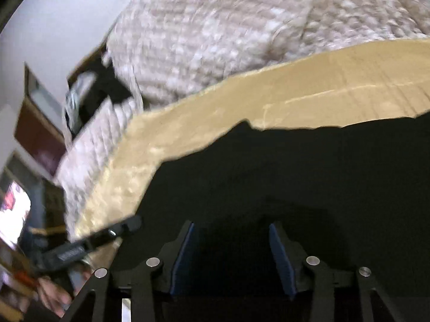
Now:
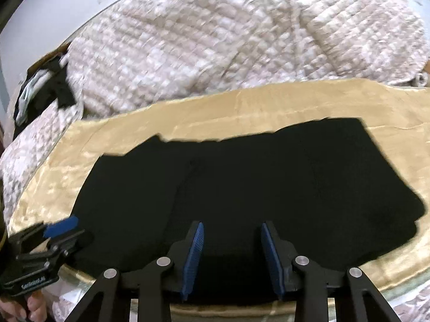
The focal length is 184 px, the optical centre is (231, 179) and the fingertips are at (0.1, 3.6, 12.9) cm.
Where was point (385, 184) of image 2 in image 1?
out of view
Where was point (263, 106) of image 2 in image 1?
[371, 75]
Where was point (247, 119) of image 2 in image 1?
[362, 92]
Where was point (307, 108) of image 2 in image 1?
[423, 78]
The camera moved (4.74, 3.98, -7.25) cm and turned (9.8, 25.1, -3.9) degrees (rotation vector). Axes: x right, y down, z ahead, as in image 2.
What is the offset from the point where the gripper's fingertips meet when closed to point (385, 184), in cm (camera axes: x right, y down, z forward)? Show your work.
Match in image 1: out of view, so can't triangulate
Depth by eye ~ 11.9 cm
Right of the camera ~ 13.6 cm
Down from the camera ~ 0.4 cm
From the fingertips = (right, down, depth) - fingertips = (13.6, 0.4, 11.9) - (0.1, 3.6, 12.9) = (13.5, -3.2, -1.0) cm
Is that point where the fingertips would close? no
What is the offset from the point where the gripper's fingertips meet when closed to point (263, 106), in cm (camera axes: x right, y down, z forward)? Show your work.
Match in image 1: (371, 75)
Lens distortion: too large to triangulate
Depth by eye ~ 32.3 cm
Right of the camera ~ 6.0 cm
Down from the camera ~ -13.8 cm
From the fingertips = (right, down, depth) - fingertips = (6.0, -13.8, 32.3) - (0.1, 3.6, 12.9) = (5.9, -17.4, 19.4) cm
Is that point where the fingertips would close? no
